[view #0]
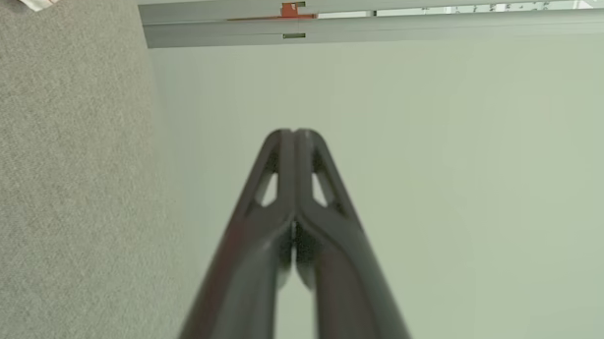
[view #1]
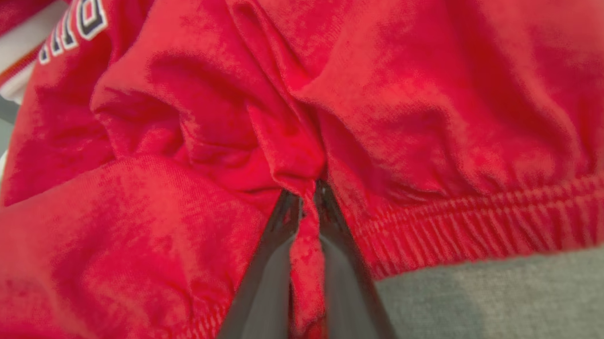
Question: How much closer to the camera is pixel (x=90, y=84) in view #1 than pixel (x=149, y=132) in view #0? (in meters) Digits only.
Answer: 0.30

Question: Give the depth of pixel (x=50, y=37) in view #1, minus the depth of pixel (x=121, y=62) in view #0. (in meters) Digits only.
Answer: -0.24

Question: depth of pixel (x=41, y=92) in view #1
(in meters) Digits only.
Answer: 0.10

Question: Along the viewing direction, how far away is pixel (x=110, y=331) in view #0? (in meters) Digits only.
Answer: 0.33

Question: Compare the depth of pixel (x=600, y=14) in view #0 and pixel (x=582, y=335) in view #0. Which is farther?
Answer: pixel (x=582, y=335) in view #0

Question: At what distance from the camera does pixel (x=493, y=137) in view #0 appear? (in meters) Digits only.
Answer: 0.84

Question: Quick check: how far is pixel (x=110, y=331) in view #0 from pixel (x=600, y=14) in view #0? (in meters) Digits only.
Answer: 0.79

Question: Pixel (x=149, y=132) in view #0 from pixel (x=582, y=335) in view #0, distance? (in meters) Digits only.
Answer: 1.13

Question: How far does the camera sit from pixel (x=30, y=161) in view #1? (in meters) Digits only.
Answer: 0.11

